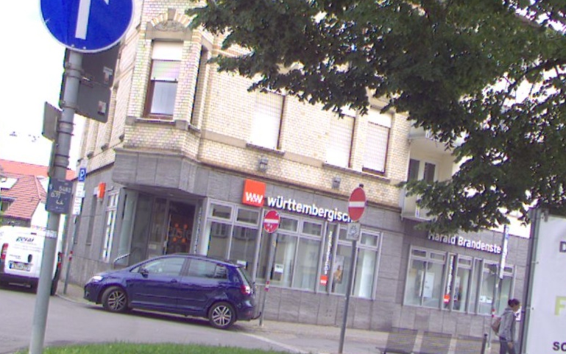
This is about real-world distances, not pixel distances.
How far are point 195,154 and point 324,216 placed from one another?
4.59 meters

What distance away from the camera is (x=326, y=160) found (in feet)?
73.8

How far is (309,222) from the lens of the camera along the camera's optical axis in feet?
72.0

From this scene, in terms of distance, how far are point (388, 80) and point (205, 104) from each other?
1038cm

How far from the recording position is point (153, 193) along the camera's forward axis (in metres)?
21.9

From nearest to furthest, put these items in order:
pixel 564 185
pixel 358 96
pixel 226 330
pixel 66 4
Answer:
pixel 66 4 < pixel 358 96 < pixel 564 185 < pixel 226 330

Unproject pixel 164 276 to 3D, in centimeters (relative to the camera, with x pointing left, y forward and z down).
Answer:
(278, 1698, 225)

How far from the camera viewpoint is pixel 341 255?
23347mm

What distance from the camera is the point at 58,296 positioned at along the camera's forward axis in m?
19.9

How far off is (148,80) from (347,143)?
6.65 metres

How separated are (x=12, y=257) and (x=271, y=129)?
801 cm

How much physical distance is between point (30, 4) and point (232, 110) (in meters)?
16.3

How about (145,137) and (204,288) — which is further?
(145,137)

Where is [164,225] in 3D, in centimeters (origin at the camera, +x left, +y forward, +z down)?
(406, 2491, 161)

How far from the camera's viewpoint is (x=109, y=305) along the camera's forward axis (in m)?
16.8

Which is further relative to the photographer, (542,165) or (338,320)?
(338,320)

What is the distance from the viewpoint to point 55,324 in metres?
12.5

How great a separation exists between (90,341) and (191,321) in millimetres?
6845

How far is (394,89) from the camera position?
10.2m

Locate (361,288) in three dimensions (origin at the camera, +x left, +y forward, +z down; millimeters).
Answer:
(-2524, 23295, 3503)

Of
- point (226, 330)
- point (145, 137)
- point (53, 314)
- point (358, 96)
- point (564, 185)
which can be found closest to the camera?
point (358, 96)

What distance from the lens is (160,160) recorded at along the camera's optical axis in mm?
19279

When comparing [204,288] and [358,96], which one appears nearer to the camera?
[358,96]
